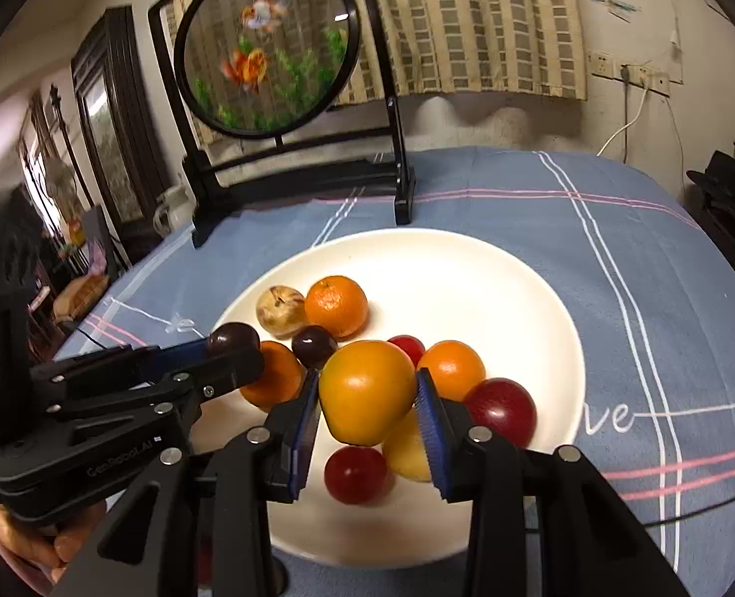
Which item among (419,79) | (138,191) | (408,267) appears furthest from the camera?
(138,191)

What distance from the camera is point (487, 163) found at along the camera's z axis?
1.383 ft

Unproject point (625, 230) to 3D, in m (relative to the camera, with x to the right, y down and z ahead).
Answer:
(0.279, -0.074, 0.236)

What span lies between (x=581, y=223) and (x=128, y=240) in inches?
80.68

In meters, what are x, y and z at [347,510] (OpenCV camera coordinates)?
(-0.010, 0.110, 0.130)

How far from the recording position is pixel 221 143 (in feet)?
3.655

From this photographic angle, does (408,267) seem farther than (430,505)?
Yes

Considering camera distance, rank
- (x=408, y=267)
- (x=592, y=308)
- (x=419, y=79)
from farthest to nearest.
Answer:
1. (x=419, y=79)
2. (x=408, y=267)
3. (x=592, y=308)

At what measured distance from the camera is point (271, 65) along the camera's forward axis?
307mm

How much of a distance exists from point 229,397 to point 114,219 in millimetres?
1941

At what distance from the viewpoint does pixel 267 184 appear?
1.437ft

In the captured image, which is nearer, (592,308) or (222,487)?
(222,487)

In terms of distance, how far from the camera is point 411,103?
0.846 metres

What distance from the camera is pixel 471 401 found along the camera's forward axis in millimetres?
131

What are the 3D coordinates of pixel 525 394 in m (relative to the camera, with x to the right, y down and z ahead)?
(0.073, 0.045, 0.123)

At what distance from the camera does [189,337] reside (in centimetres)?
25.4

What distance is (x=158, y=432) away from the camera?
7.0cm

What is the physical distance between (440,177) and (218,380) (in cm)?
40.3

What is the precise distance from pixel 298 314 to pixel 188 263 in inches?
11.25

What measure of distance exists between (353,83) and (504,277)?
78.6 cm

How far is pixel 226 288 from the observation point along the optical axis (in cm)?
31.4

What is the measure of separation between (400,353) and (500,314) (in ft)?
0.408

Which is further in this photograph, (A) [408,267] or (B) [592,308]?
(A) [408,267]
